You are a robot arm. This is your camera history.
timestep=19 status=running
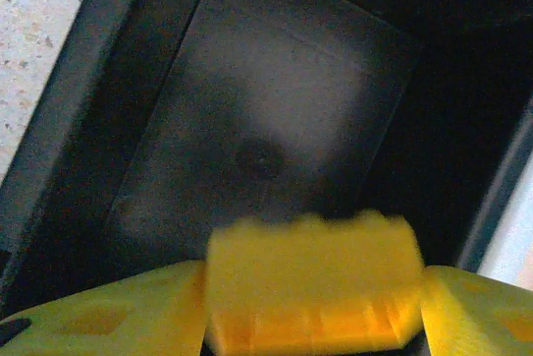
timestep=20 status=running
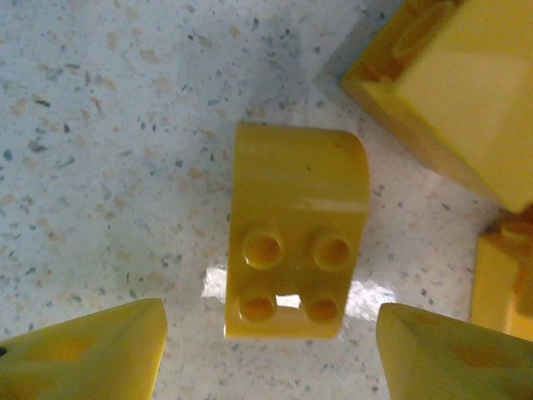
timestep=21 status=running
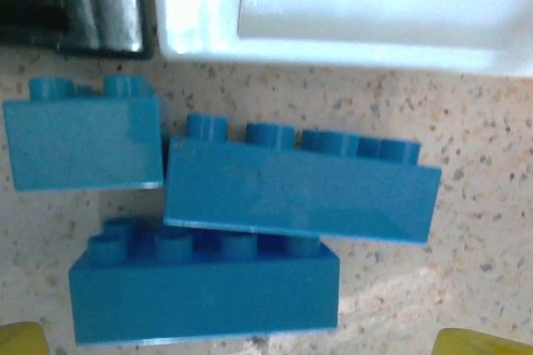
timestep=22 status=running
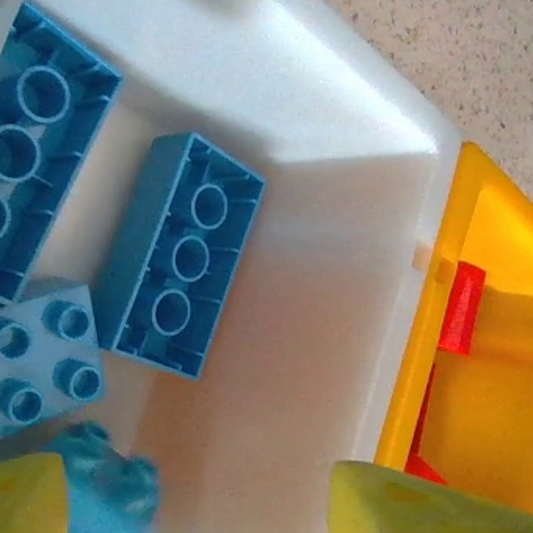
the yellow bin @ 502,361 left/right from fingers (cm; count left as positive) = -12
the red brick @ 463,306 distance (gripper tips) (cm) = 16
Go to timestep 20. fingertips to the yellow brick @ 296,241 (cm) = 3
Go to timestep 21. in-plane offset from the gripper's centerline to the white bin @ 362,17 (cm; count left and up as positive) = -2, 7
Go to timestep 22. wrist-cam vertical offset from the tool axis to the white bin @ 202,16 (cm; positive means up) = 6
